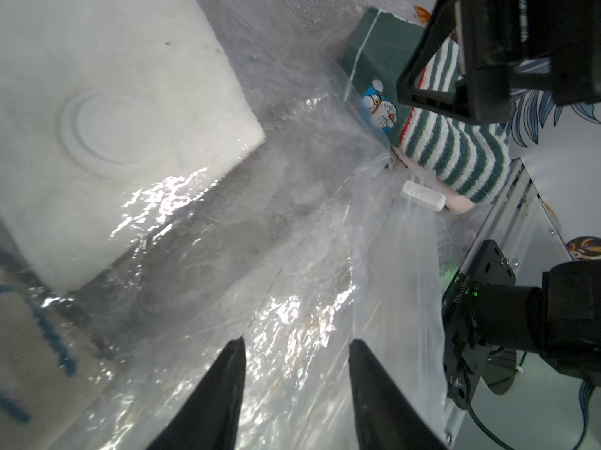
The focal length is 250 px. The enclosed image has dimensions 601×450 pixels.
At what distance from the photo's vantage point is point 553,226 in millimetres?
467

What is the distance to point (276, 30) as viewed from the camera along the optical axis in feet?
0.839

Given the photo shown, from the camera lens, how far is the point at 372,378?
2.97 inches

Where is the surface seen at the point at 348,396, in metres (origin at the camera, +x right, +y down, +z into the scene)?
(0.041, 0.140, 0.224)

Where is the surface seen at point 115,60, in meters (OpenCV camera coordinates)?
(-0.105, -0.088, 0.139)

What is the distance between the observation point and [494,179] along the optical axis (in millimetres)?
246

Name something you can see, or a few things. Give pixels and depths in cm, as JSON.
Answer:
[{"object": "pink cloth", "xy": [458, 205], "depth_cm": 30.3}]

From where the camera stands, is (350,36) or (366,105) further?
(350,36)

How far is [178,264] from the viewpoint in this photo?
18.0cm

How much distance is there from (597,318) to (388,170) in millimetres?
210

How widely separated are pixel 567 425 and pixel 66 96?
0.644 metres

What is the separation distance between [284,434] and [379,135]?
11.03 inches

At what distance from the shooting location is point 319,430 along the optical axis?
0.207 m

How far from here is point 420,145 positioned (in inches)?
10.22

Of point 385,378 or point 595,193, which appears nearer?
point 385,378

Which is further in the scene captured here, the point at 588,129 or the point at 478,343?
the point at 588,129

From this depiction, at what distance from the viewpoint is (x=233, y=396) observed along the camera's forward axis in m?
0.085

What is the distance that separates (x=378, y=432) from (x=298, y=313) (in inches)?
5.91
